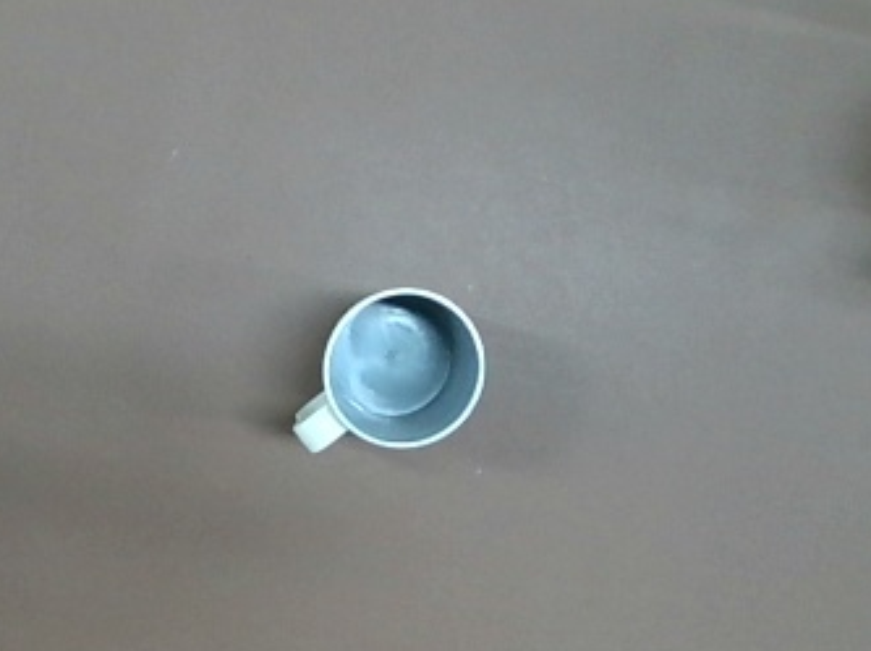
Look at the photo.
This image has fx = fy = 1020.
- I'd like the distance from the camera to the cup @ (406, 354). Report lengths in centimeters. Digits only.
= 60.0
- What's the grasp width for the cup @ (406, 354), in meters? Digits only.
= 0.091
